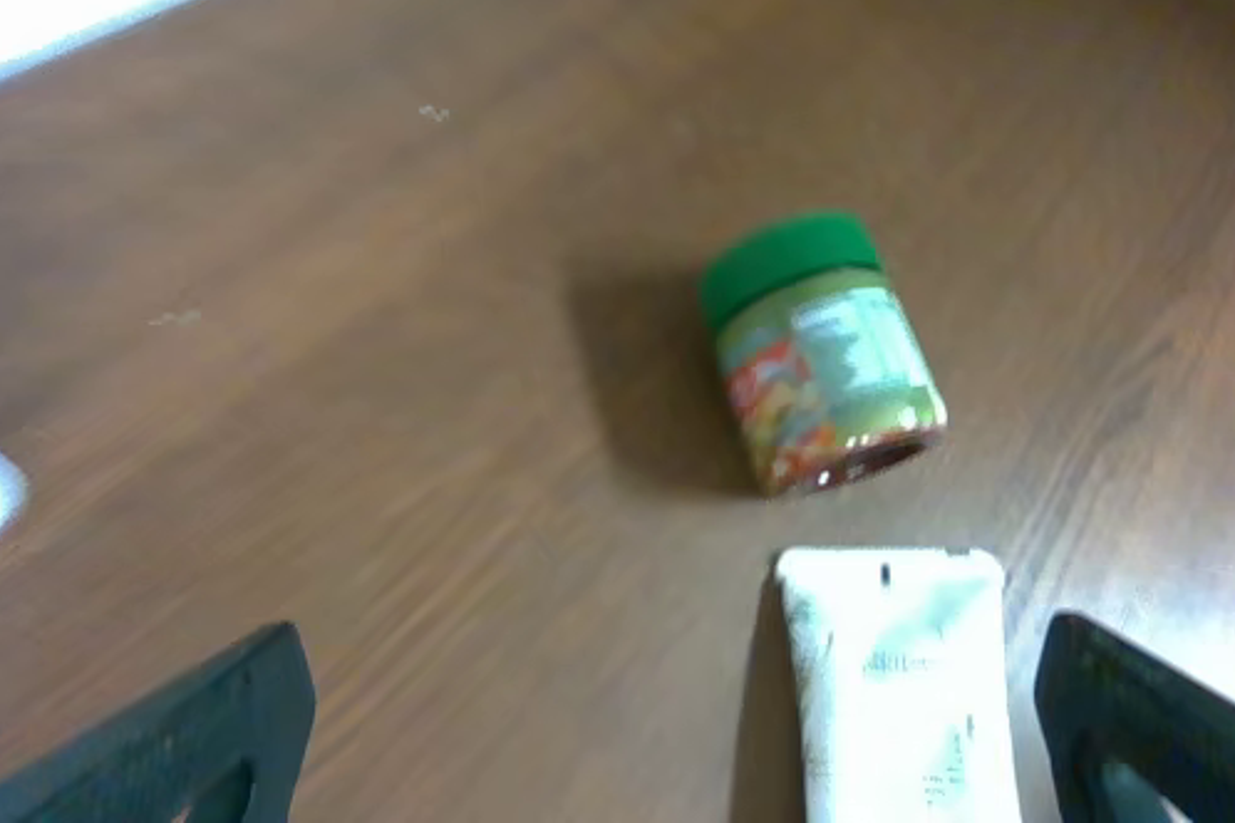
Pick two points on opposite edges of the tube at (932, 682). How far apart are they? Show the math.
Actual size ≈ 6.6 cm
Edge pixels: (800, 692), (1005, 678)
Size in the image = √((1005 − 800)² + (692 − 678)²) = 205 px
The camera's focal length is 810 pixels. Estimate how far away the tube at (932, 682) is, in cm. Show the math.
Distance from the camera = focal length × actual size ÷ size in the image = 810 × 6.6 ÷ 205 = 26.1 cm
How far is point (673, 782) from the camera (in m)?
0.254
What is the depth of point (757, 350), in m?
0.279
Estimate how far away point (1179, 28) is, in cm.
56.2
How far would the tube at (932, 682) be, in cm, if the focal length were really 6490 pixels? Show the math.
Distance from the camera = focal length × actual size ÷ size in the image = 6490 × 6.6 ÷ 205 = 208.9 cm
